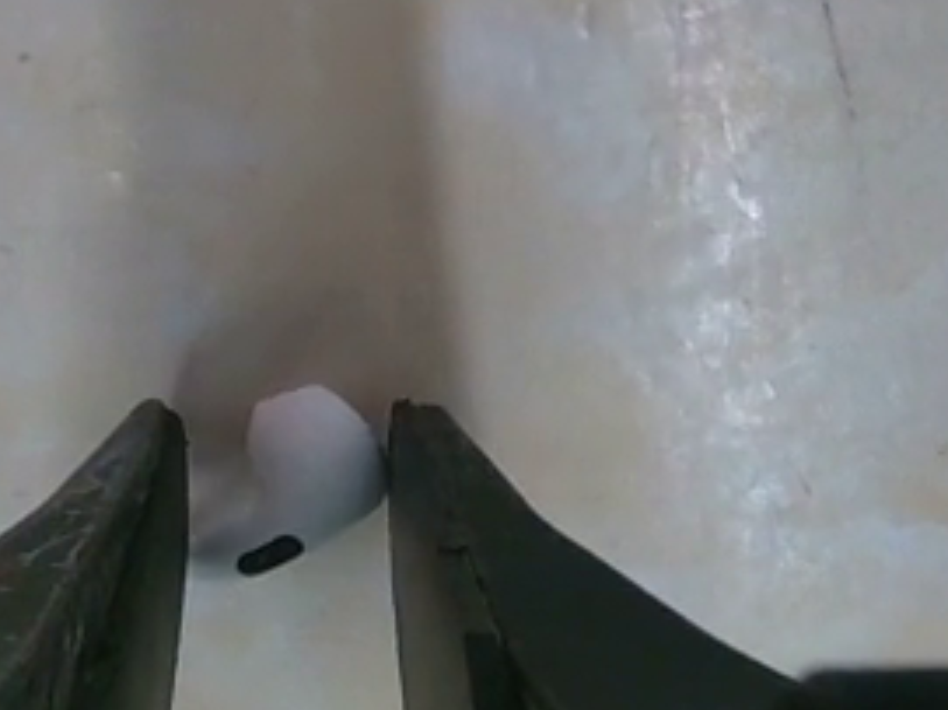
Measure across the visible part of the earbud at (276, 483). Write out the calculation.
Real size ≈ 1.5 cm
Edges: (245, 432), (315, 545)
Size in the image = sqrt((315 - 245)^2 + (545 - 432)^2) = 133 px
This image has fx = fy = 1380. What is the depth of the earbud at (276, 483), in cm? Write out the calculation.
Depth = focal length * real size / size in the image = 1380 * 1.5 / 133 = 15.6 cm
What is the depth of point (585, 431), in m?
0.151
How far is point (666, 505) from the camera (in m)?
0.153
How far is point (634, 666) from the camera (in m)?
0.077
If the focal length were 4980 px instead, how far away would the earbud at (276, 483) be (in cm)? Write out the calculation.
Depth = focal length * real size / size in the image = 4980 * 1.5 / 133 = 56.2 cm
